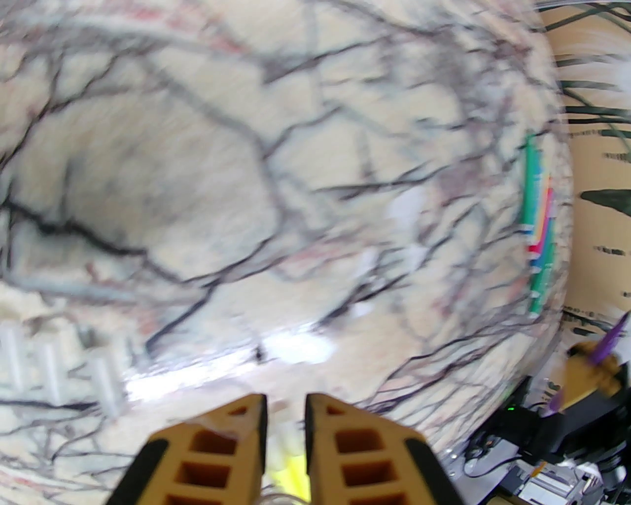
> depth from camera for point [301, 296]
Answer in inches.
About 7.2 inches
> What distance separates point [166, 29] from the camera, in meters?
About 0.128 meters
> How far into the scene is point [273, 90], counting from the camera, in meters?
About 0.159 meters
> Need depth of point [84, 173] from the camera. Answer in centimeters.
About 12.4 centimeters
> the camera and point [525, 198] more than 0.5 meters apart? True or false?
False
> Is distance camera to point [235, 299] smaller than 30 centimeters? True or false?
True
